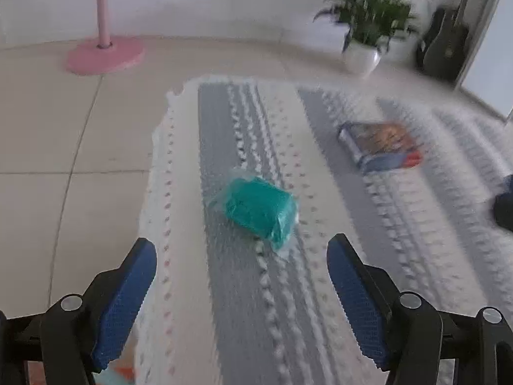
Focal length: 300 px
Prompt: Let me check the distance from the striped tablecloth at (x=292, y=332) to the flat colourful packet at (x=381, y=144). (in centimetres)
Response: Best guess: 21.5 centimetres.

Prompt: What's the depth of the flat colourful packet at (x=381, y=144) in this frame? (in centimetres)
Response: Close to 29.9 centimetres.

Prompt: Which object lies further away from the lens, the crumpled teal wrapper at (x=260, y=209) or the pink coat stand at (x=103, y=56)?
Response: It would be the pink coat stand.

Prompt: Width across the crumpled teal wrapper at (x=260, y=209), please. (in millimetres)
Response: The crumpled teal wrapper at (x=260, y=209): about 40 millimetres.

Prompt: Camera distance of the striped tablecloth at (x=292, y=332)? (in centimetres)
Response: About 16.9 centimetres.

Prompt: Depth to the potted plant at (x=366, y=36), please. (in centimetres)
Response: 123.6 centimetres.

